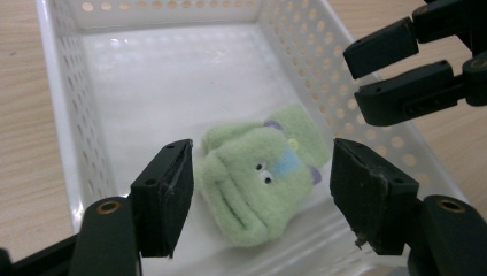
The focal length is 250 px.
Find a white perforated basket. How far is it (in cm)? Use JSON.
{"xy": [167, 68], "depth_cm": 24.0}
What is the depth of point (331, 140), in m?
0.246
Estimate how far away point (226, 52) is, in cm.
27.1
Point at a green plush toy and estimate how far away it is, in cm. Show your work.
Position in the image: (257, 175)
Edge pixels: (238, 123), (290, 218)
Size in the image = sqrt((290 - 238)^2 + (218 - 123)^2) = 108 px
Physical size: about 7.6 cm
Depth = focal length * physical size / size in the image = 250 * 7.6 / 108 = 17.6 cm
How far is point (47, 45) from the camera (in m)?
0.129
